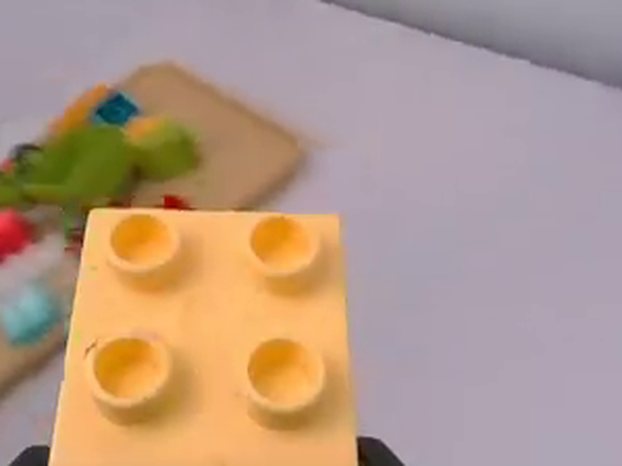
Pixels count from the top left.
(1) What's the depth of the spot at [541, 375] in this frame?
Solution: 13.8 inches.
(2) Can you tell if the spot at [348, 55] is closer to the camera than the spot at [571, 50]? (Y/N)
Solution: N.
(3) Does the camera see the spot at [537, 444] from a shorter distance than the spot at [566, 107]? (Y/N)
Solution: Y.
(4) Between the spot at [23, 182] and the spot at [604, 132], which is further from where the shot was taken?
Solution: The spot at [23, 182].
